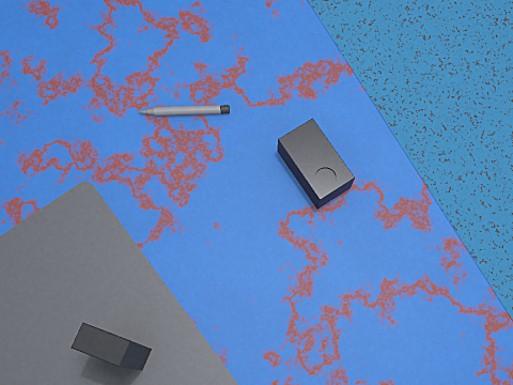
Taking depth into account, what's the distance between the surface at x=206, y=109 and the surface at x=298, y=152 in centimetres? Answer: 11
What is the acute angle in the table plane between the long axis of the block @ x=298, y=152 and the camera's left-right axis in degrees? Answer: 57
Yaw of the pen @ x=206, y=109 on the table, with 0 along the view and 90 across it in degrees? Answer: 90
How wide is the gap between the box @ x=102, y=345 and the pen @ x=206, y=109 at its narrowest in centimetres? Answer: 21
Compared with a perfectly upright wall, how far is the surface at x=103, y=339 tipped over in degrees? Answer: 90
